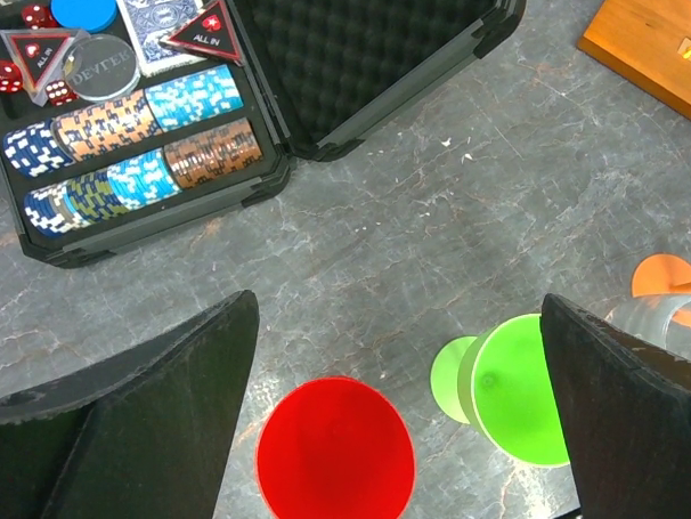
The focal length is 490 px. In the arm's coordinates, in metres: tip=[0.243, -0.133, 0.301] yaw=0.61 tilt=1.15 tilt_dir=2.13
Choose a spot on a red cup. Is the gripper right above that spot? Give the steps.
Red cup: pixel (336, 455)
Where the gripper would land: (369, 355)
Offset right in the picture ≈ -0.022 m
Offset up in the picture ≈ -0.061 m
Picture right, in the arm's axes = (cos(yaw), sin(yaw)) = (cos(0.61), sin(0.61)) = (0.820, 0.573)
Picture up, in the arm's axes = (-sin(yaw), cos(yaw)) = (-0.573, 0.820)
Move = offset right × picture right + offset up × picture up = -0.022 × (0.820, 0.573) + (-0.061) × (-0.573, 0.820) = (0.017, -0.063) m
Target = tip + move = (0.243, -0.133) + (0.017, -0.063) = (0.260, -0.196) m
Distance to move = √(0.017² + (-0.063)²) = 0.065 m
Lined up (within 0.02 m)? 0.065 ≥ 0.02, so no
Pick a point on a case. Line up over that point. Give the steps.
Case: pixel (357, 39)
Where the gripper would land: (369, 355)
Offset right in the picture ≈ -0.016 m
Offset up in the picture ≈ 0.239 m
Picture right, in the arm's axes = (cos(yaw), sin(yaw)) = (cos(0.61), sin(0.61)) = (0.820, 0.573)
Picture up, in the arm's axes = (-sin(yaw), cos(yaw)) = (-0.573, 0.820)
Move = offset right × picture right + offset up × picture up = -0.016 × (0.820, 0.573) + 0.239 × (-0.573, 0.820) = (-0.150, 0.187) m
Target = tip + move = (0.243, -0.133) + (-0.150, 0.187) = (0.093, 0.054) m
Distance to move = √((-0.150)² + 0.187²) = 0.240 m
Lined up to begin with (within 0.02 m)? 0.240 ≥ 0.02, so no
